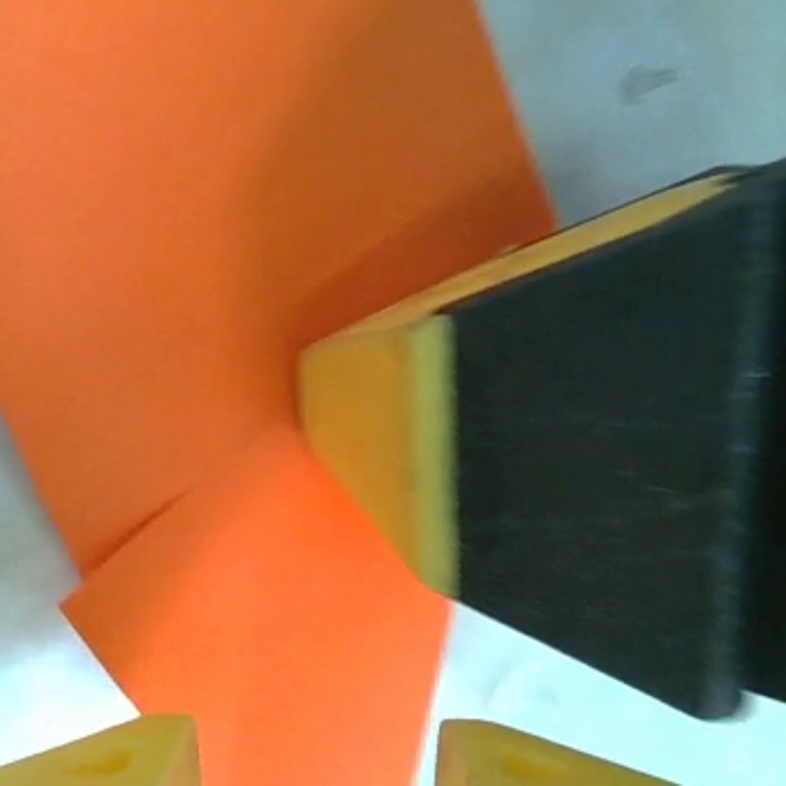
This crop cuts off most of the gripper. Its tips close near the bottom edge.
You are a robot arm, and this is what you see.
Work out where to send the fingers, relative to themselves, to reach the orange sheet at (186,119). -> It needs 1.9 centimeters to the left, 5.5 centimeters up and 6.3 centimeters forward.
